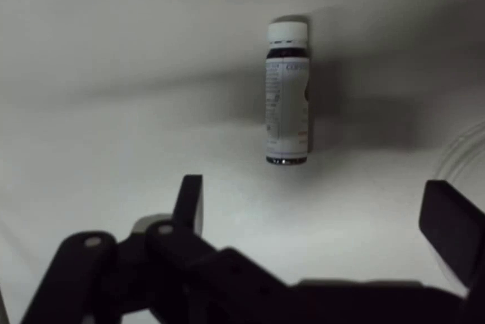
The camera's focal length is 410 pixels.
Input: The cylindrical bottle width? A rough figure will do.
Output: The cylindrical bottle: about 1 in.
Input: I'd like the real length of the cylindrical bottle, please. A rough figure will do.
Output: 3 in or so.
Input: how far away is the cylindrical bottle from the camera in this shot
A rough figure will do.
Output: The depth is 9 in.
